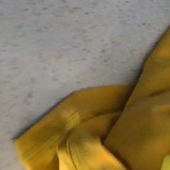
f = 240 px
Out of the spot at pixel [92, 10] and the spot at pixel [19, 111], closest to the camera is the spot at pixel [19, 111].
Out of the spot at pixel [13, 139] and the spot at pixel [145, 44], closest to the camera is the spot at pixel [13, 139].
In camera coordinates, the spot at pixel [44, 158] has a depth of 0.192 metres.
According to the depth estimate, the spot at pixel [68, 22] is 0.206 metres from the camera.
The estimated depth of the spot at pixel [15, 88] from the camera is 0.181 metres.
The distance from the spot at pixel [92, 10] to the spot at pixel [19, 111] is 0.114 metres.
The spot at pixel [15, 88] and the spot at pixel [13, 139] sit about 0.041 metres from each other.
